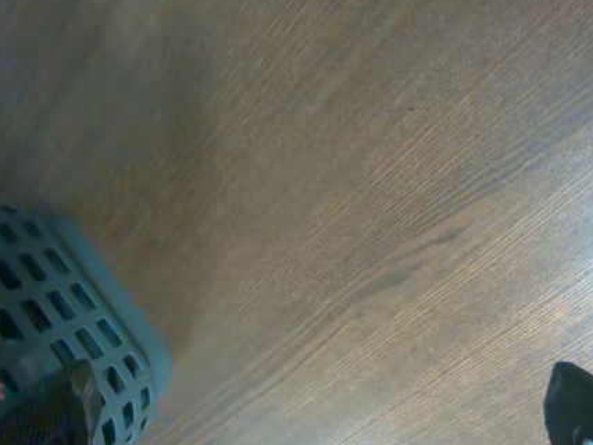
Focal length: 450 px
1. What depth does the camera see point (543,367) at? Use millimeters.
309 millimeters.
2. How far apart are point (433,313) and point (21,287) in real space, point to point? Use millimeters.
306 millimeters.
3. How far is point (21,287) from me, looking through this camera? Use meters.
0.345 meters.
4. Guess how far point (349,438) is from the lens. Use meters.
0.371 meters.
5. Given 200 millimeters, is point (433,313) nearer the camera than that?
No.
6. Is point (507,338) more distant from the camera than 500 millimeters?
No.
